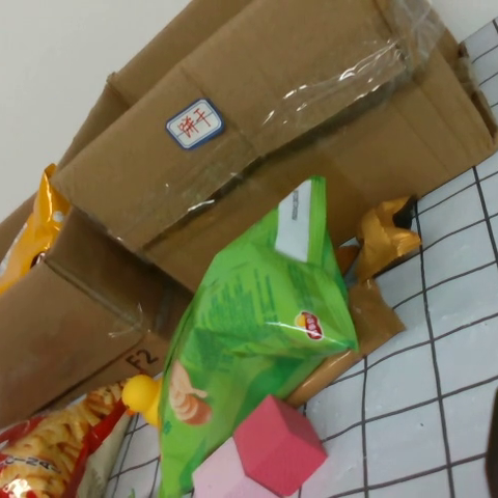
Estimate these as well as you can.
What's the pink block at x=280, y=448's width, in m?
Maybe 0.050 metres.

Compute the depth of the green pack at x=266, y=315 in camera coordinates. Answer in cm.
It's about 33.2 centimetres away.

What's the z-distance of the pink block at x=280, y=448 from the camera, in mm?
It's roughly 360 millimetres from the lens.

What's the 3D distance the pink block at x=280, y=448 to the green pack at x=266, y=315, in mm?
That's roughly 83 millimetres.

